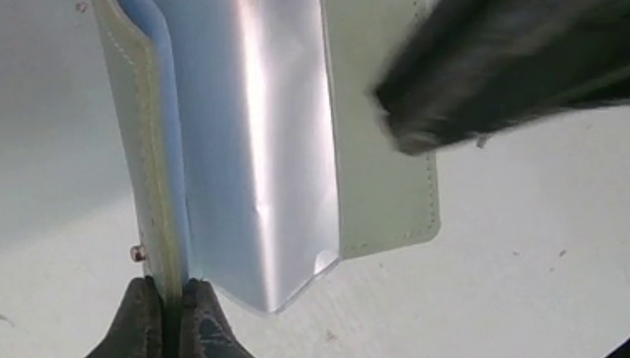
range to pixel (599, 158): 355 millimetres
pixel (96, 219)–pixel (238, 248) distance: 103 millimetres
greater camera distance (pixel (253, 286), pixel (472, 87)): Pixel (253, 286)
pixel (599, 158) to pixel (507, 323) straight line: 87 millimetres
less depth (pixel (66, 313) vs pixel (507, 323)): Pixel (66, 313)
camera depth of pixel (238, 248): 174 millimetres
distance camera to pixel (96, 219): 257 millimetres
